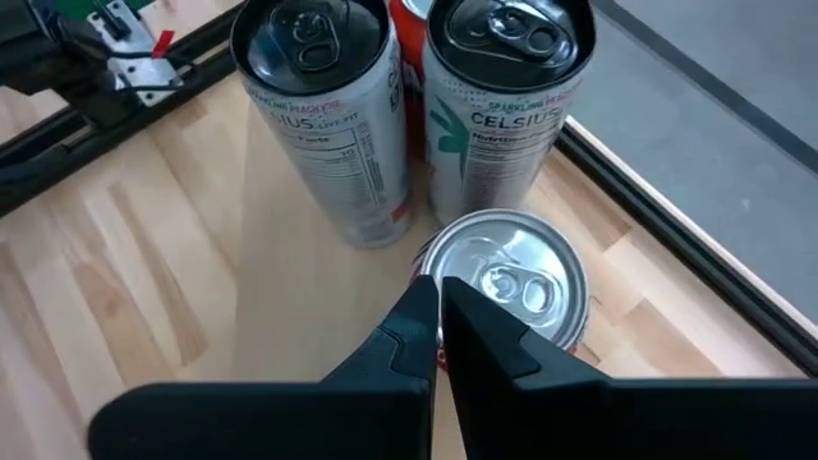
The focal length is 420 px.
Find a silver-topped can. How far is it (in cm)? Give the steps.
Position in the image: (513, 281)
Endpoints: (437, 235), (587, 298)
Apparent size = sqrt((587 - 437)**2 + (298 - 235)**2) = 163 px
True size ~ 5.3 cm
Depth = focal length * true size / apparent size = 420 * 5.3 / 163 = 13.7 cm
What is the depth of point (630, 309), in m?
0.389
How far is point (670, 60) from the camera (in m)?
1.520
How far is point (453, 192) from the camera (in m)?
0.196
